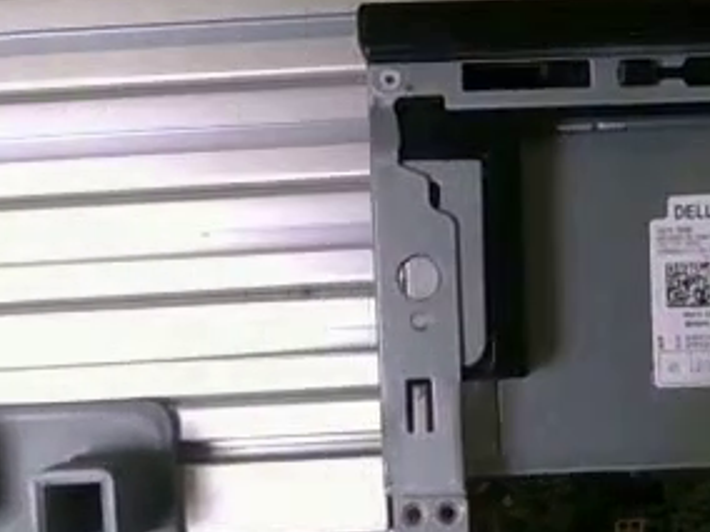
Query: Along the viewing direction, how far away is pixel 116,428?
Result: approx. 38.0 centimeters
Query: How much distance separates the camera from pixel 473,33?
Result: approx. 21.2 centimeters
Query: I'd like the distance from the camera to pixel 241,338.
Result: approx. 38.1 centimeters
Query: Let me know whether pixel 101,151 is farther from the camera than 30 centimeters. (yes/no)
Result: yes
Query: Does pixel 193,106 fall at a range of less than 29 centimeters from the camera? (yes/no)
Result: no
